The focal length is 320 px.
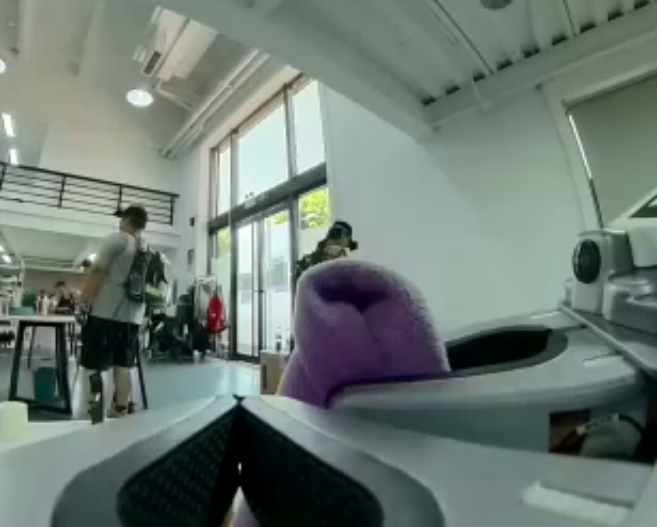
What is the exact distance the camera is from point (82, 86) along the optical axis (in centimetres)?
484.0

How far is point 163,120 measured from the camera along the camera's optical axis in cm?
624.4

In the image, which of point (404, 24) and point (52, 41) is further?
point (52, 41)

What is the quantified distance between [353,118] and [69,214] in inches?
220.35

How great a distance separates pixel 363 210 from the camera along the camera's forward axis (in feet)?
11.513

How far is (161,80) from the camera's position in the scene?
5036 millimetres

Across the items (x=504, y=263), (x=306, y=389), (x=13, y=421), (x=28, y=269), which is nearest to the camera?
(x=306, y=389)

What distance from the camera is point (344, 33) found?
76.95 inches

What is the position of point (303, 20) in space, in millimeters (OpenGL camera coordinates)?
(-78, 1499, -1697)

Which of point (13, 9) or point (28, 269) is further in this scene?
point (28, 269)

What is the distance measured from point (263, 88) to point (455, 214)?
13.226 feet

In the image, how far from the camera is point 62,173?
482.0 cm

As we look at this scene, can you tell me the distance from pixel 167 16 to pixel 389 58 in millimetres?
3881

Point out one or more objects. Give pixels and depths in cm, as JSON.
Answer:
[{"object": "cloth", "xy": [361, 323], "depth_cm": 12.7}]

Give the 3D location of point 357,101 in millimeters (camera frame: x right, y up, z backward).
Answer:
(262, 1234, -2349)

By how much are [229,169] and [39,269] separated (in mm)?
4507

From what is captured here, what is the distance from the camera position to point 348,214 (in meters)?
3.647

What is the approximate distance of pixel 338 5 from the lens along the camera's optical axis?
1.711 meters
